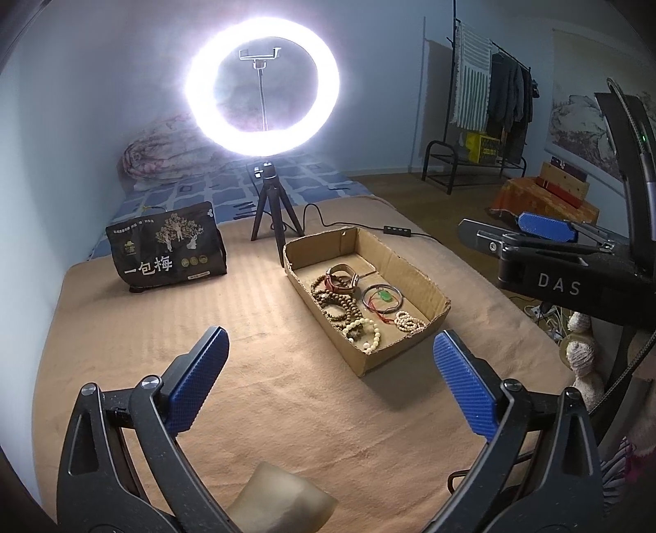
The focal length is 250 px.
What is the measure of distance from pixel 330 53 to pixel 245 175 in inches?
31.00

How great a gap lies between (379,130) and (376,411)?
2045 millimetres

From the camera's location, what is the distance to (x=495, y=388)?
6.4 centimetres

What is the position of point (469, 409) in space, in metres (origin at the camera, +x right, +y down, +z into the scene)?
(0.052, 0.056, 0.070)

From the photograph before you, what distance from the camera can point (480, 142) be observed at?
173.6cm

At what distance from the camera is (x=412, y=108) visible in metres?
1.831

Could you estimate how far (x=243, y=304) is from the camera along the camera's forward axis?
1.348ft

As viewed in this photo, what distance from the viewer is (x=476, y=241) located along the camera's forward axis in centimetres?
14.1

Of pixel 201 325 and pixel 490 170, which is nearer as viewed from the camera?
pixel 201 325

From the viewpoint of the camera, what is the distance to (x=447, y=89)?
1807 millimetres

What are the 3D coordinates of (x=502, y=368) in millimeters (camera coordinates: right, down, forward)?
(272, 173, 301)

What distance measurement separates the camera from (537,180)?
1348 mm

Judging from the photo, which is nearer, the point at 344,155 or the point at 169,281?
the point at 169,281

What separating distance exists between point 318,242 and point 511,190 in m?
1.558

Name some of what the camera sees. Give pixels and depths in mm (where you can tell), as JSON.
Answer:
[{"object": "cream bead bracelet", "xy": [371, 333]}, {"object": "small tripod", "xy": [276, 207], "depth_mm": 481}, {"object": "leather strap", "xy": [342, 276], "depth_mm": 463}, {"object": "open cardboard tray", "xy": [426, 287], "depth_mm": 383}, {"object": "black snack bag", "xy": [168, 249], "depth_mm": 411}, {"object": "green pendant", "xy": [384, 295], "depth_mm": 430}]

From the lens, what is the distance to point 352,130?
69.79 inches

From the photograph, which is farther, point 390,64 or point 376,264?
point 390,64
